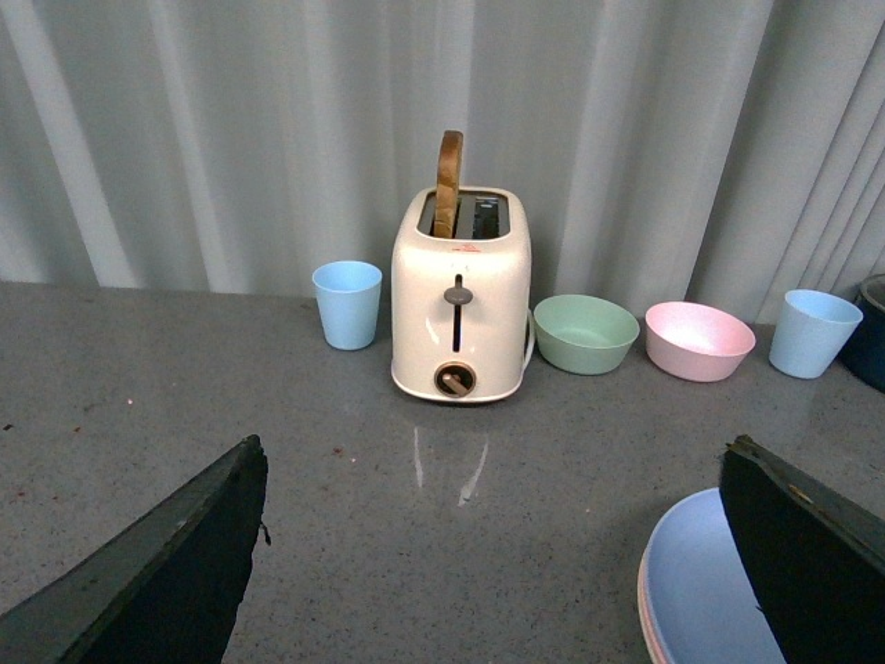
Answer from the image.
Q1. How far does the hand need to go straight ahead to be even with the blue plate at (686,601)? Report lengths in m. Leave out the unit.
A1. 0.155

Q2. Work out how far left or right the blue plate at (686,601) is from the claw. Report lengths in m. Leave out the unit. Count left as positive.
A2. -0.157

